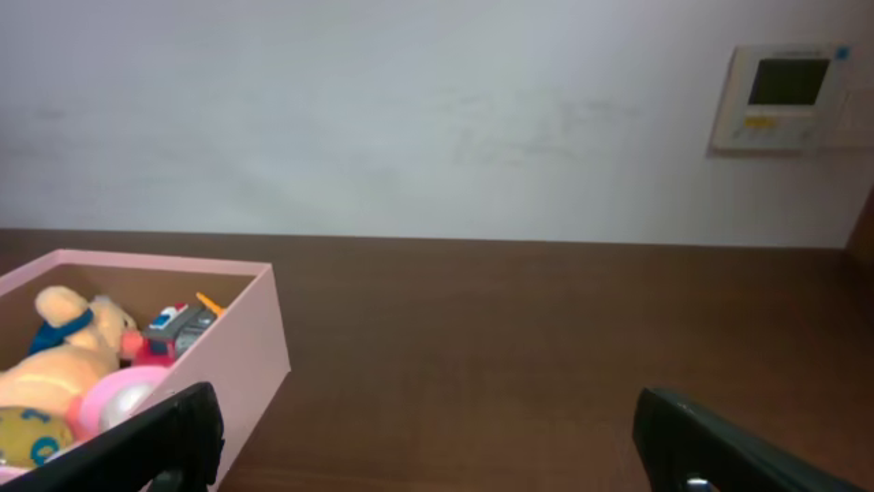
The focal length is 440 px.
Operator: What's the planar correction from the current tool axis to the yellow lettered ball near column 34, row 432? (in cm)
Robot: Move the gripper 22cm to the left and 13cm down.
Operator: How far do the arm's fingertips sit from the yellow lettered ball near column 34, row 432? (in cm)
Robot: It measures 28cm.
